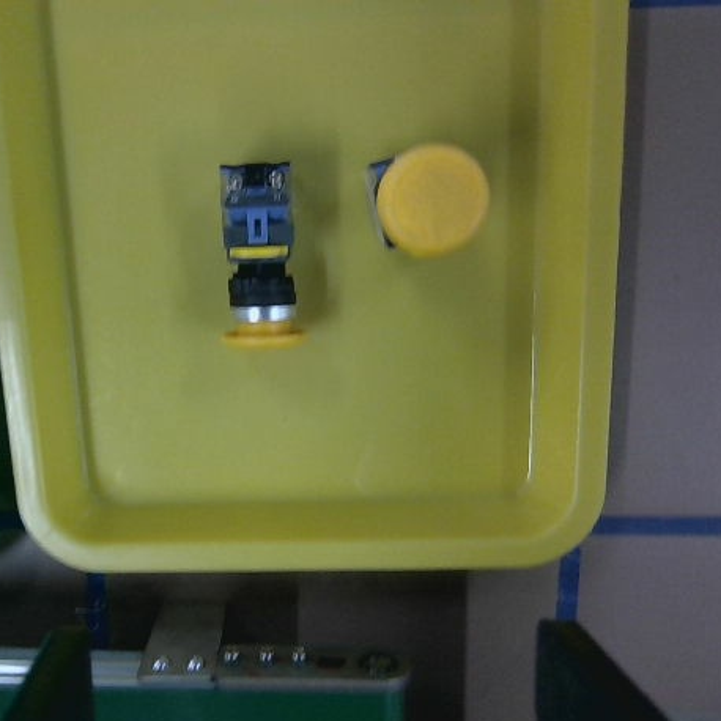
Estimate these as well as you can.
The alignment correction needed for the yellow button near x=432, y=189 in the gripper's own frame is 5.0 cm right and 11.2 cm up.
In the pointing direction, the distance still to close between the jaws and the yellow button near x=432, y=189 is 10.9 cm.
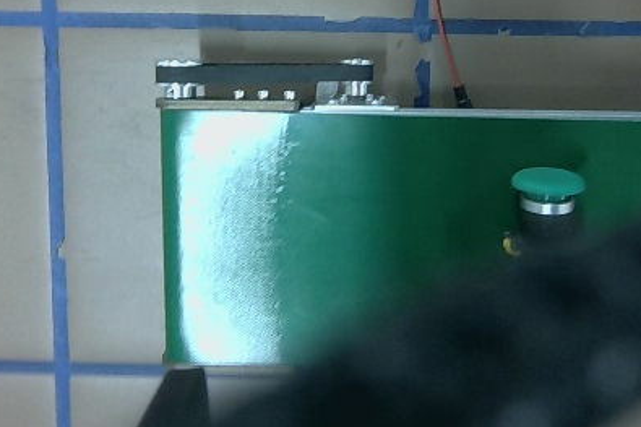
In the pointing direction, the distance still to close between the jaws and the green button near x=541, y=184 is 24.7 cm.
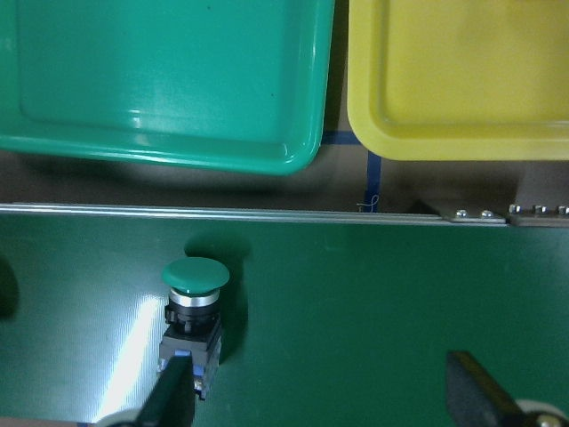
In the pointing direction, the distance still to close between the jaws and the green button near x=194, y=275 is 7.9 cm.
